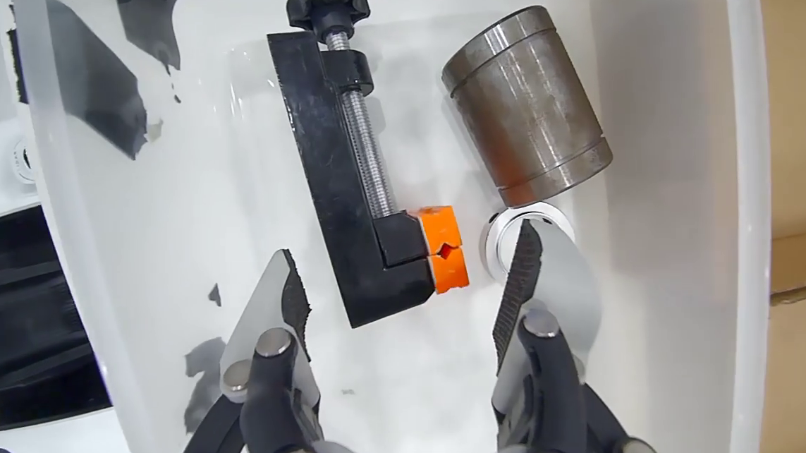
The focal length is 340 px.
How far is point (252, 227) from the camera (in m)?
0.176
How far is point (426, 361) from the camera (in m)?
0.196
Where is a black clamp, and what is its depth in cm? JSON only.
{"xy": [333, 172], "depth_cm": 12.1}
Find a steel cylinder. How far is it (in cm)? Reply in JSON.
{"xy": [526, 106], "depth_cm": 13.0}
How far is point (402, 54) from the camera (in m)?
0.169
